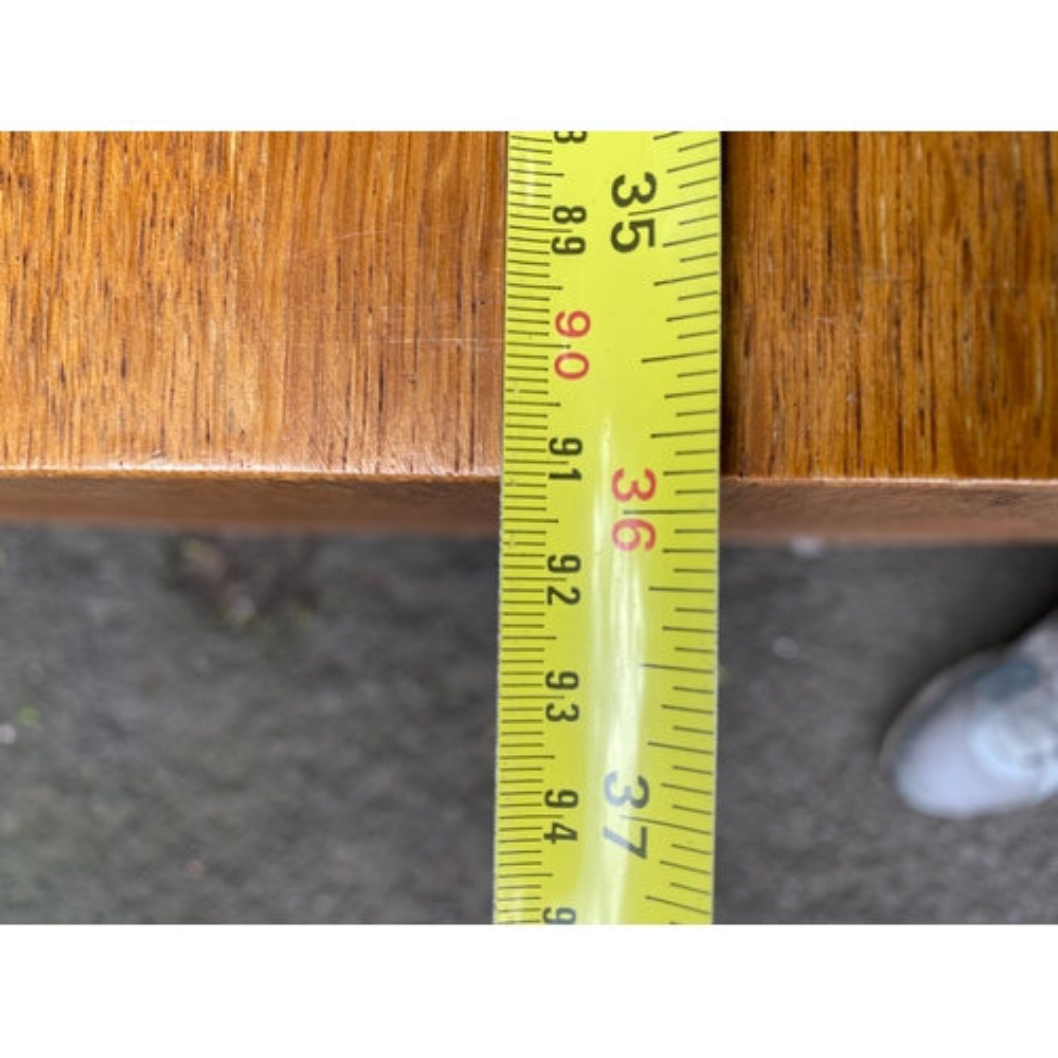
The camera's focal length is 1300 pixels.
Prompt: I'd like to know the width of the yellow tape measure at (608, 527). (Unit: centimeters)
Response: Approx. 1.8 centimeters

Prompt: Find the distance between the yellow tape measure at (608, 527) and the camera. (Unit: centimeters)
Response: Approx. 11.0 centimeters

